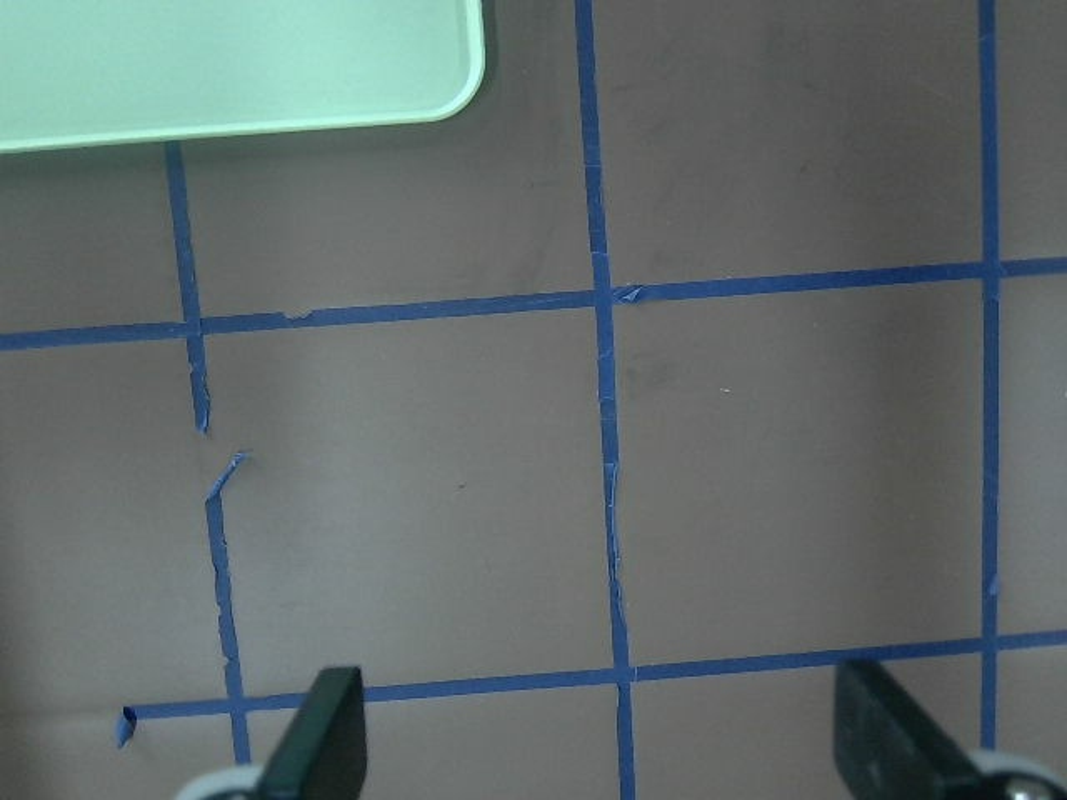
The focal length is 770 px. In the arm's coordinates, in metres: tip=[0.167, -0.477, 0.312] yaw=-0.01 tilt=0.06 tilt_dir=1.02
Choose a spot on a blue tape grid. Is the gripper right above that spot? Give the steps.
Blue tape grid: pixel (991, 270)
Spot straight below the gripper: (545, 471)
Gap right in the image ≈ 0.272 m
Gap up in the image ≈ 0.115 m
Image right, in the arm's axes = (cos(yaw), sin(yaw)) = (cos(-0.01), sin(-0.01)) = (1.000, -0.010)
Image up, in the arm's axes = (-sin(yaw), cos(yaw)) = (0.010, 1.000)
Move = gap right × image right + gap up × image up = 0.272 × (1.000, -0.010) + 0.115 × (0.010, 1.000) = (0.273, 0.112) m
Target = tip + move = (0.167, -0.477) + (0.273, 0.112) = (0.440, -0.365) m
Distance to move = √(0.273² + 0.112²) = 0.295 m
Lined up (within 0.02 m)? 0.295 ≥ 0.02, so no
